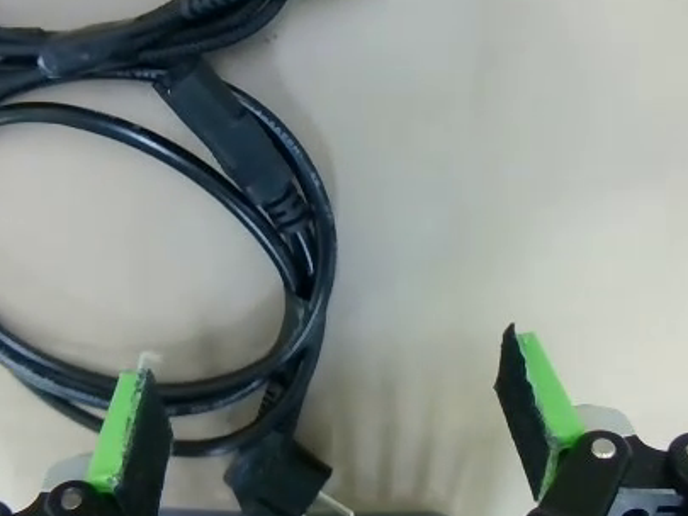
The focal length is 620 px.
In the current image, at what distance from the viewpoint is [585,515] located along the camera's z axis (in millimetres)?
82

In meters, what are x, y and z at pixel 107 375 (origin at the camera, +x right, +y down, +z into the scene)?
(-0.092, 0.047, 0.226)

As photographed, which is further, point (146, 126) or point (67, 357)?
point (67, 357)

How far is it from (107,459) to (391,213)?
0.416 ft

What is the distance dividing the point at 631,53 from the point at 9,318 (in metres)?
0.250

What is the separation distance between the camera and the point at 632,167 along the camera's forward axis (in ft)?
0.644

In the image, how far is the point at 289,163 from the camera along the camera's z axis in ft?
0.591

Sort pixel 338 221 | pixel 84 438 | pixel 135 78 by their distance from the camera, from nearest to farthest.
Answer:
pixel 135 78
pixel 338 221
pixel 84 438

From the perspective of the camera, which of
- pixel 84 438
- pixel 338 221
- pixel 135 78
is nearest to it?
pixel 135 78

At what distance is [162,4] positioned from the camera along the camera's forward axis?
17.3 centimetres

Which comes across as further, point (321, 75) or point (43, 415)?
point (43, 415)

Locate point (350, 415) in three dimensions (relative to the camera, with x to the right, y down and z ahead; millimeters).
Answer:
(3, 63, 241)

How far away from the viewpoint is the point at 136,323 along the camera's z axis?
8.76 inches

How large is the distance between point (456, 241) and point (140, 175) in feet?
0.358

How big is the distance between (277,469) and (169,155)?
125 mm

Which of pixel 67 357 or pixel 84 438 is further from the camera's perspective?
pixel 84 438

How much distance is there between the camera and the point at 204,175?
0.180 meters

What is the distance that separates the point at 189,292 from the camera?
0.216 meters

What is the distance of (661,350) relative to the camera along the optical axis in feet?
0.757

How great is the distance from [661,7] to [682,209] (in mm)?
74

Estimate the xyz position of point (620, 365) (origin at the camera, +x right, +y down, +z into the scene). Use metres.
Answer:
(0.113, 0.045, 0.233)

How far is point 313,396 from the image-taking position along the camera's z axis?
0.237m

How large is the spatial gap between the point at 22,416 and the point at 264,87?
0.604 feet
